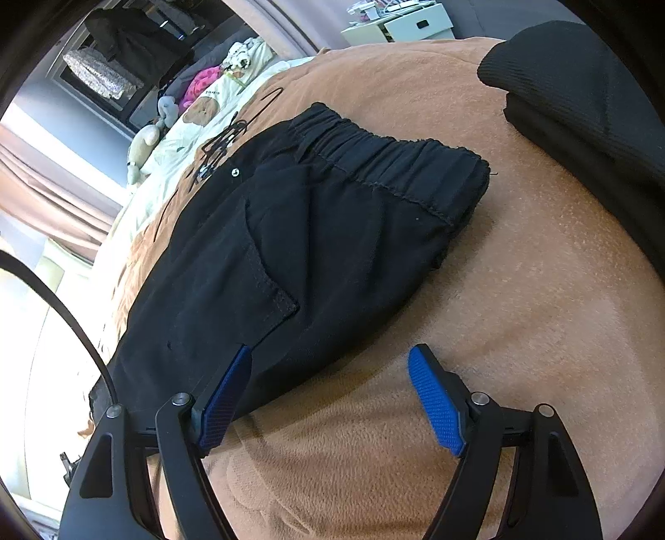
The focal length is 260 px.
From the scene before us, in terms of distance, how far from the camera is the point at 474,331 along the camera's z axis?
10.0 centimetres

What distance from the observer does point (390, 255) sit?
0.120 metres

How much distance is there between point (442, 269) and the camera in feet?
0.386

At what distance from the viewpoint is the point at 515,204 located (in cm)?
10.9

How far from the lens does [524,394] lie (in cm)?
7.6

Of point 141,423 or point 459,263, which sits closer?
point 141,423

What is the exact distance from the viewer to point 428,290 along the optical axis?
11.8cm

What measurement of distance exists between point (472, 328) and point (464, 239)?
0.146 feet

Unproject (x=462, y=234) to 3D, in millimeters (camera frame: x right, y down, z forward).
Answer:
(69, -23, 119)

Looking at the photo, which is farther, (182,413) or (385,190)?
(385,190)

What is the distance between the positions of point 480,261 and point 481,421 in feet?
0.247

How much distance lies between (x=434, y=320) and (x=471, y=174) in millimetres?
74

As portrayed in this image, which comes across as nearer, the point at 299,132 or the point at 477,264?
the point at 477,264

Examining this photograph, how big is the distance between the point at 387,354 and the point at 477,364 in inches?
1.69

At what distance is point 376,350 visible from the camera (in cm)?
12.1

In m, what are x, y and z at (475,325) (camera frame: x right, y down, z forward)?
(0.065, 0.020, 0.101)

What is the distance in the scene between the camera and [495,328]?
9.6 centimetres

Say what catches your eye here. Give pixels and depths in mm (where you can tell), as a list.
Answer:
- small silver button [235, 171]: 239 mm
- pants [299, 249]: 148 mm
- elastic waistband [386, 162]
